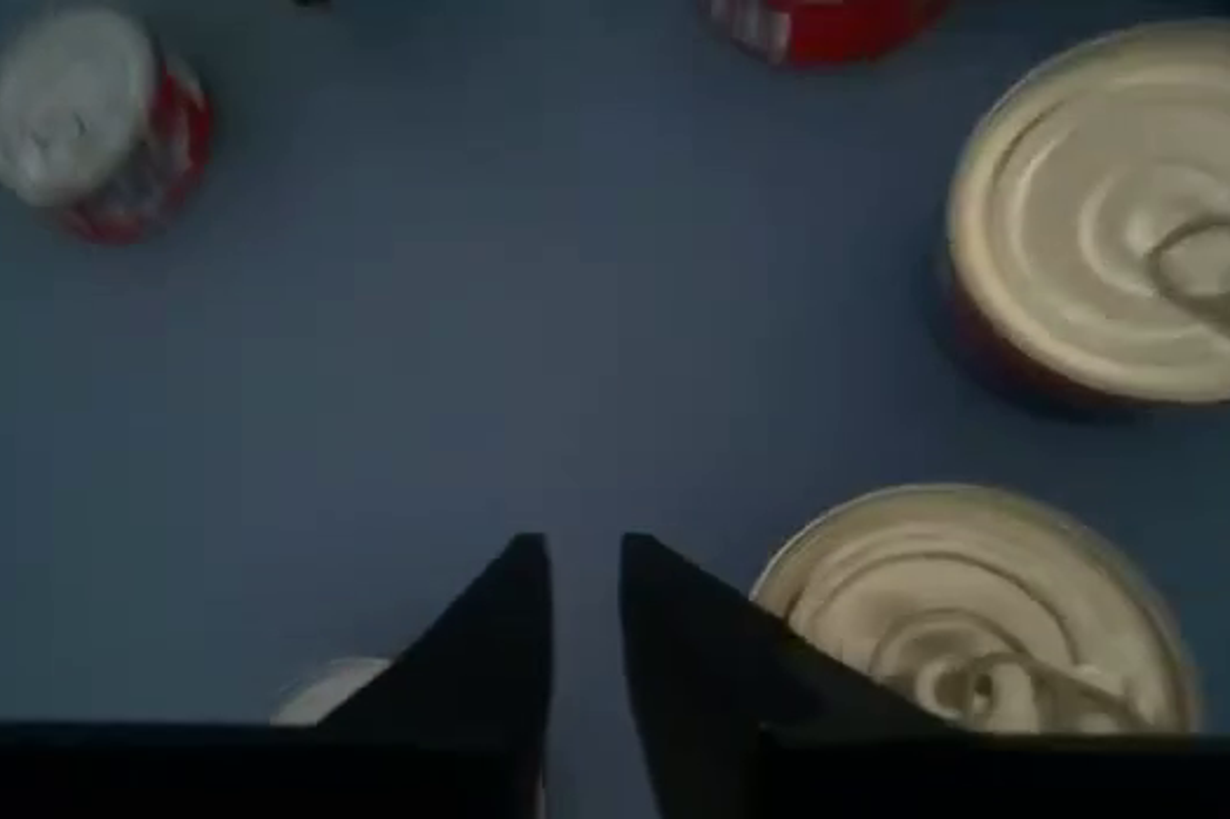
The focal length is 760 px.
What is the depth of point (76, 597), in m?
0.277
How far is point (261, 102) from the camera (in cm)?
29.5
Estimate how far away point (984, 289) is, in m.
0.172
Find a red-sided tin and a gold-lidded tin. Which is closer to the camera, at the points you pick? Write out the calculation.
Red-sided tin: pixel (95, 120), depth ≈ 27.4 cm
Gold-lidded tin: pixel (944, 583), depth ≈ 16.0 cm
Depths: 16.0 < 27.4
Closer: gold-lidded tin
